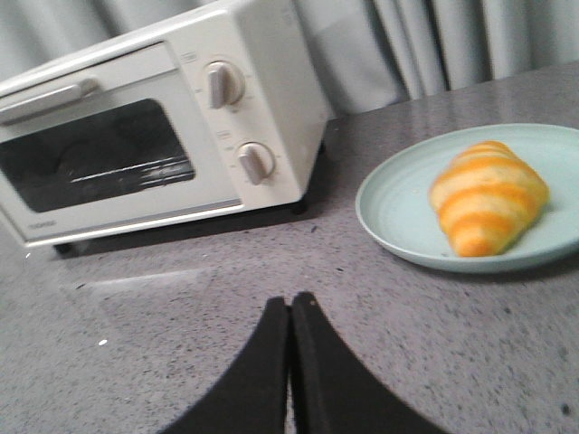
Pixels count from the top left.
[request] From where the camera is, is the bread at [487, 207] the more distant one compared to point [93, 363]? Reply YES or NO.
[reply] NO.
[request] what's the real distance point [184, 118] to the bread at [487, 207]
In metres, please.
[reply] 0.272 metres.
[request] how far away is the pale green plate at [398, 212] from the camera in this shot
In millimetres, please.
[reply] 397 millimetres.
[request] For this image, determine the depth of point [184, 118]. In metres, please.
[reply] 0.415 metres.
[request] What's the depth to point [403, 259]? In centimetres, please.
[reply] 34.8 centimetres.
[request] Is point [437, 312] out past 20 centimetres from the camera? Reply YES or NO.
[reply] YES.
